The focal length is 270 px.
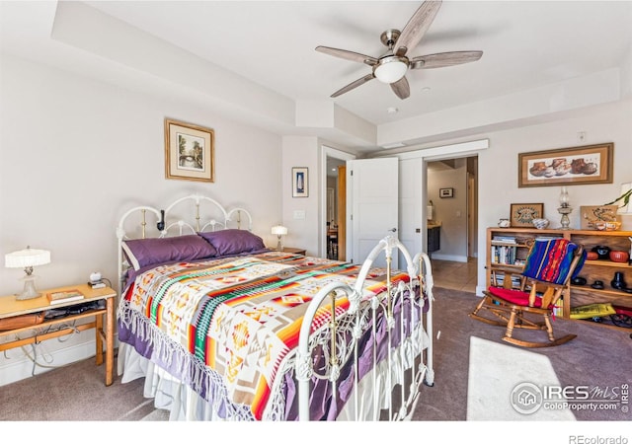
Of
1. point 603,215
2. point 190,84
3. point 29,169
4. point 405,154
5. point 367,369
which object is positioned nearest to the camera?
point 367,369

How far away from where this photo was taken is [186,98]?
271cm

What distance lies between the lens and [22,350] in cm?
199

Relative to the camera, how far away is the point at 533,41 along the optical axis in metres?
2.32

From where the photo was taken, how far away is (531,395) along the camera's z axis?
1.79 metres

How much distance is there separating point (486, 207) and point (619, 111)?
1.65 m

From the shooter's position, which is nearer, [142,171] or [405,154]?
[142,171]

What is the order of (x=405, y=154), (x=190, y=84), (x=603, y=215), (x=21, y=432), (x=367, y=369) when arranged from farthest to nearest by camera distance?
(x=405, y=154) > (x=603, y=215) > (x=190, y=84) > (x=367, y=369) > (x=21, y=432)

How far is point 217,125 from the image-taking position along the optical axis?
319 centimetres

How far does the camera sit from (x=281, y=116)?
338 centimetres

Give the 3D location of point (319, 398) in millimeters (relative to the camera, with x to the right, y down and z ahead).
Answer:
(14, 693, 1061)

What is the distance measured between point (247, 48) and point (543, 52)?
8.91ft

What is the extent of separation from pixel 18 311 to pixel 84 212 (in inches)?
35.6

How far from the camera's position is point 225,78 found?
279cm

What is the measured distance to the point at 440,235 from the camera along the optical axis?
6824mm

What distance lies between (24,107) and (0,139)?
30 cm

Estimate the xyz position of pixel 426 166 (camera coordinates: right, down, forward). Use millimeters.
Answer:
(1861, -943, 4559)

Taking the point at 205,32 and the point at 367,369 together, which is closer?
the point at 367,369

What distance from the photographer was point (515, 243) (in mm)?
3504

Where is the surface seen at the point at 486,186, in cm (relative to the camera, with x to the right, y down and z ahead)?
(247, -51, 391)

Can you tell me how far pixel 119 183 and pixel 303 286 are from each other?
81.0 inches

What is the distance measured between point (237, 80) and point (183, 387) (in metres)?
2.82

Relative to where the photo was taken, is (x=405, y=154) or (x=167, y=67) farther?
(x=405, y=154)
